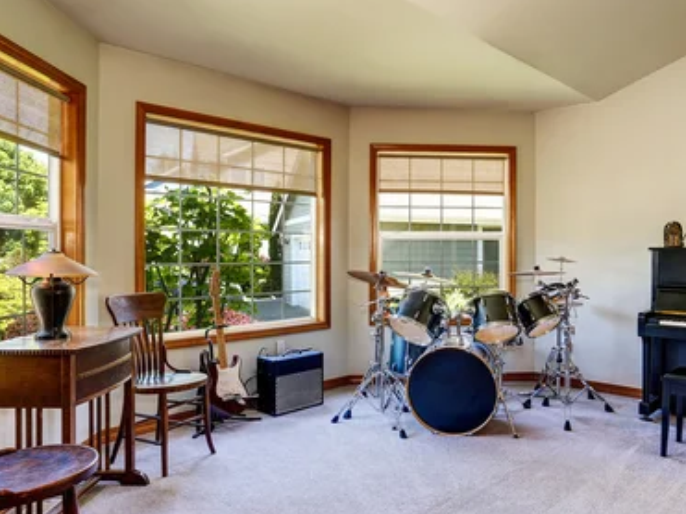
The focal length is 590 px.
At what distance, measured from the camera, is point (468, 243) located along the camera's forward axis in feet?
17.1

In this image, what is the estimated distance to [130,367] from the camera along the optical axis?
9.82 feet

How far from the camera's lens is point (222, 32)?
140 inches

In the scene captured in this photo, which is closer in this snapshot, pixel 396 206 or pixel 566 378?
pixel 566 378

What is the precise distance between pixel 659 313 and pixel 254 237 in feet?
9.80

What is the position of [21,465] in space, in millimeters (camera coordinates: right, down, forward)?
(-1075, 702, 2138)

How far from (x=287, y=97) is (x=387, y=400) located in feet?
8.17

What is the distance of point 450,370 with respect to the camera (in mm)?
3657

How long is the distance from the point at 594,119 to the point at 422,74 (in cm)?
165

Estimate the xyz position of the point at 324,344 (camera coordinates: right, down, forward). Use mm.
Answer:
(-139, 734, 5009)

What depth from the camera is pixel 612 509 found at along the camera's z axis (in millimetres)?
2588

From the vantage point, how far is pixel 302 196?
497cm

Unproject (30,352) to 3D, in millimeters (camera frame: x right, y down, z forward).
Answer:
(-1175, 361, 2395)

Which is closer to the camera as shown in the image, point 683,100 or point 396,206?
point 683,100

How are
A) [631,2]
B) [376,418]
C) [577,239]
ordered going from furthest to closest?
[577,239] > [376,418] > [631,2]

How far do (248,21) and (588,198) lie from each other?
10.0 feet

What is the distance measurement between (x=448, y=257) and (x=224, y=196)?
199cm

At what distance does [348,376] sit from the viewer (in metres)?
5.18

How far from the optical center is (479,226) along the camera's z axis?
17.0 ft

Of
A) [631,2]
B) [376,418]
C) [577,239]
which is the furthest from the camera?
[577,239]

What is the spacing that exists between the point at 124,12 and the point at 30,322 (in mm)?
1727

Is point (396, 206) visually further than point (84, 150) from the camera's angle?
Yes

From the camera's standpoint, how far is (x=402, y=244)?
5.21m
